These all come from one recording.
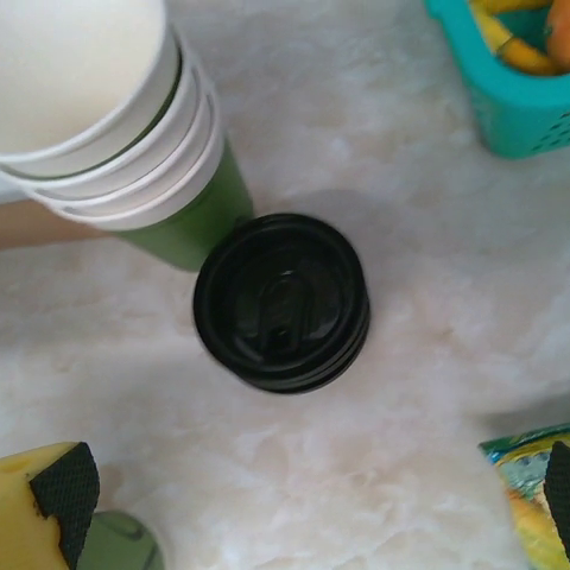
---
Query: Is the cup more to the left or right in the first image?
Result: left
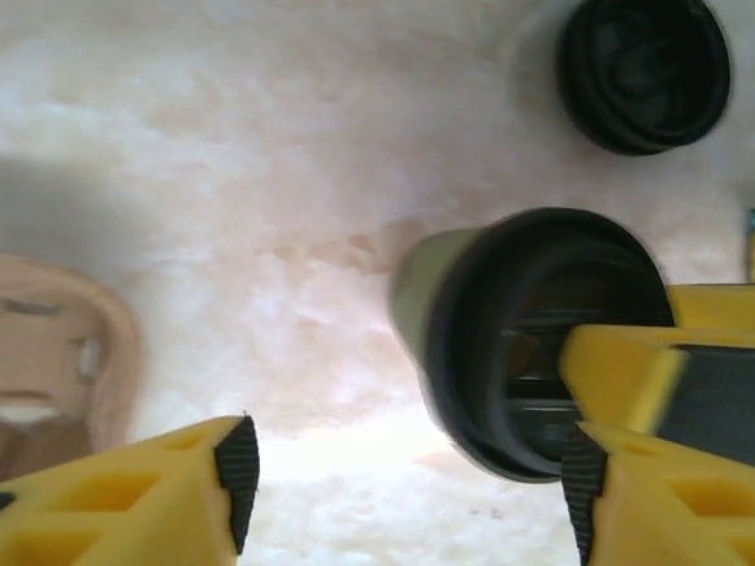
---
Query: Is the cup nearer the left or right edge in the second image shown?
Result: right
